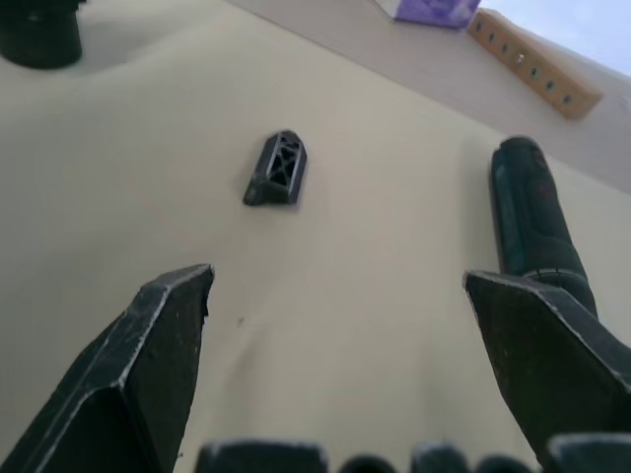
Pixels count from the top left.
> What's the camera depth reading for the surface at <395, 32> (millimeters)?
440mm
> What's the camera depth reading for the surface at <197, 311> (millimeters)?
89mm
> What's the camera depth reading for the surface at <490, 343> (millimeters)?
91mm
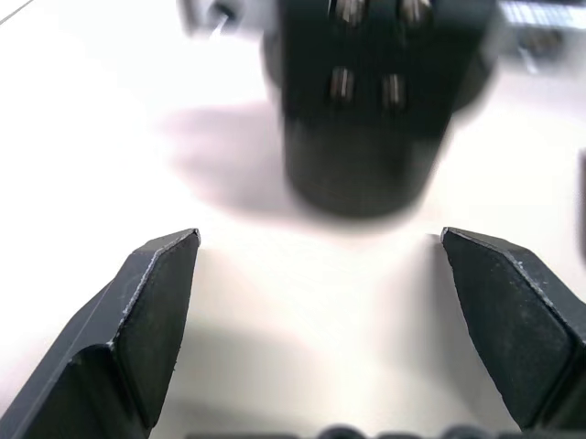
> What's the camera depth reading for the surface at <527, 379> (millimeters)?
65mm
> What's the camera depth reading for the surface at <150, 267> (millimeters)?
70mm
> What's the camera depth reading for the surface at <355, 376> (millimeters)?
85mm
